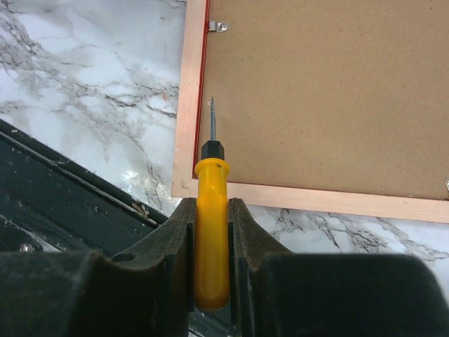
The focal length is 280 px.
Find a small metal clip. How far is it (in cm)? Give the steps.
Position in the image: (219, 27)
Endpoints: (209, 26), (227, 27)
Apparent span = √((227 − 209)² + (27 − 26)²) = 18 px
Real span ≈ 1.5 cm
Depth = focal length × real span ÷ apparent span = 280 × 1.5 ÷ 18 = 23.3 cm
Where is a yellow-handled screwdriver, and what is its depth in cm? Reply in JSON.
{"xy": [211, 274], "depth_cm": 10.4}
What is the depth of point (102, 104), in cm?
24.6
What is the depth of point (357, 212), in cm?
19.4
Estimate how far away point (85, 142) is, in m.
0.248
